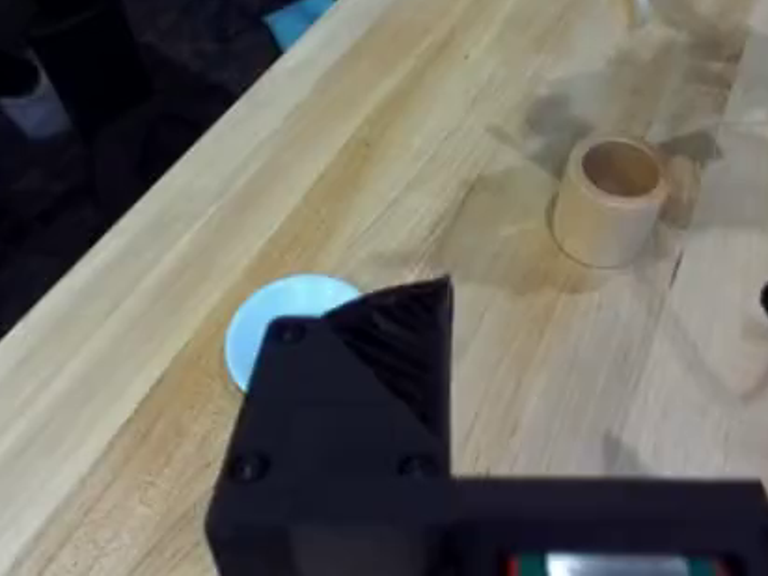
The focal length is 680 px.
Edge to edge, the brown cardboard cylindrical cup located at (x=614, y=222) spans 5.7cm.
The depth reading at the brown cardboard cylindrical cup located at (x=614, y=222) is 37.5cm.
